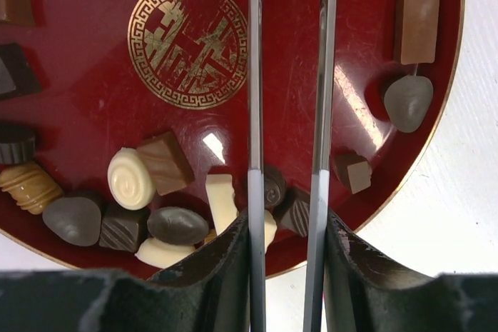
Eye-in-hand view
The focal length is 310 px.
Q: Reading the picture like a line of English text, which of the brown chocolate at 160,151 or the tan chocolate at 23,180 would you reach last?
A: the brown chocolate
Q: If this photo were rotated 90 degrees clockwise, would the tan chocolate at 23,180 end up nearer the top or bottom?
A: top
Q: Subtracting the camera distance of the brown chocolate at 160,151 from that of the tweezers at 319,176, is the result positive or negative?
A: negative
Q: A hand reaching in from which edge of the photo is more likely to knock the brown chocolate at 160,151, left or right?
A: left
